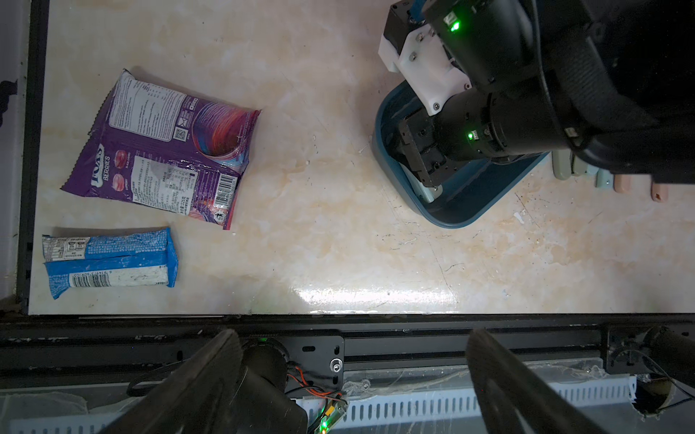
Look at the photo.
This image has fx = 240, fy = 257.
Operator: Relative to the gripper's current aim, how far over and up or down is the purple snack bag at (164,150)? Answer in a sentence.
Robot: Lining up the fingers on the purple snack bag at (164,150) means moving them 7.6 inches to the left and 1.0 inches up.
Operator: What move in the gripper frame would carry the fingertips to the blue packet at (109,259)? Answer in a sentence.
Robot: It's 9.9 inches to the left, 2.7 inches down and 5.7 inches forward in the gripper's frame.
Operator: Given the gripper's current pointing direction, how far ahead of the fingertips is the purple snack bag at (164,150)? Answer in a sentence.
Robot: Measured along the approach axis, the fingertips are short of the purple snack bag at (164,150) by 7.5 inches.
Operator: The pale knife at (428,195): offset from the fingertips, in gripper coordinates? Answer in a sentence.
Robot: Move 3.9 inches to the right, 1.3 inches down and 8.4 inches forward.
